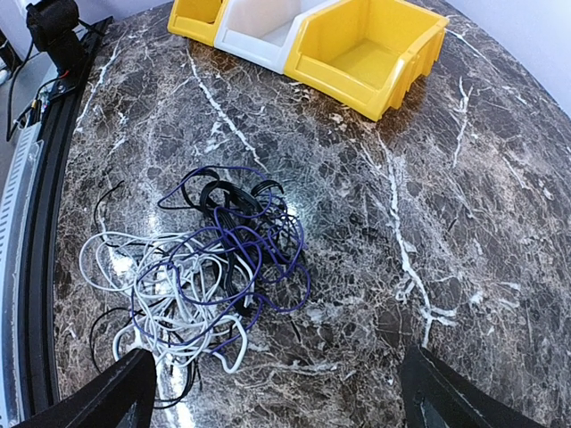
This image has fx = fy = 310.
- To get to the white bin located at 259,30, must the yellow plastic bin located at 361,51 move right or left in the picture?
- Left
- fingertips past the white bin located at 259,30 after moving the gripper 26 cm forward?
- No
